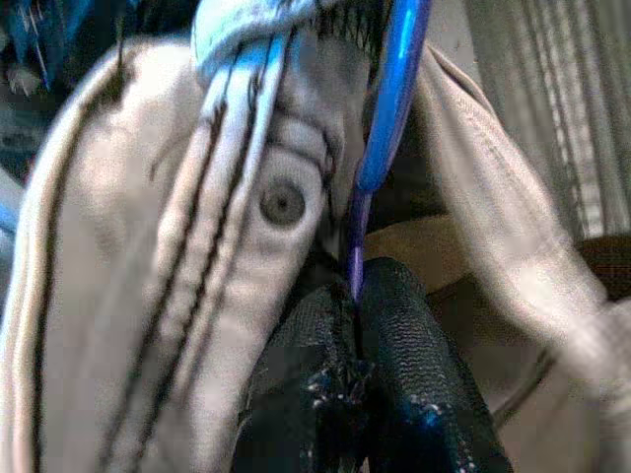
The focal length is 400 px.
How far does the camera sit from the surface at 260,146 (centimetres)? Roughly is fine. 9 centimetres
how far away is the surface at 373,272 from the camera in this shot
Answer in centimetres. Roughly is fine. 8 centimetres
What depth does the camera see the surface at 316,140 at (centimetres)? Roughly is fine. 9 centimetres
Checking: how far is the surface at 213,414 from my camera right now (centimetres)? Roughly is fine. 8 centimetres
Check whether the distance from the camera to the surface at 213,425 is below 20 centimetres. yes
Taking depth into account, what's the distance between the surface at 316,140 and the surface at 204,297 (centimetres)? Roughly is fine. 4 centimetres
